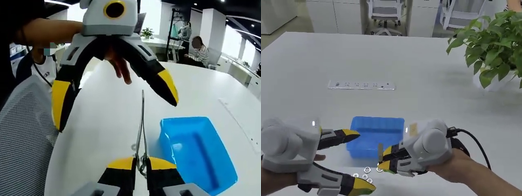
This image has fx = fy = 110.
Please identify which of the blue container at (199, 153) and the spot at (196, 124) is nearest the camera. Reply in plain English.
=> The blue container at (199, 153) is nearer the lens.
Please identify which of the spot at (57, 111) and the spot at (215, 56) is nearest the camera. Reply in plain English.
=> The spot at (57, 111) is nearer the lens.
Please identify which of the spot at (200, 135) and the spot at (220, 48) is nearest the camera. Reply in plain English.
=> The spot at (200, 135) is nearer the lens.
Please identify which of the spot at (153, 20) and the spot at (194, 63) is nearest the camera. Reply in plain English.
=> The spot at (194, 63) is nearer the lens.
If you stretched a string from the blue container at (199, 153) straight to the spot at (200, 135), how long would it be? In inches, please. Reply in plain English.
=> Around 1.9 inches, point to point.
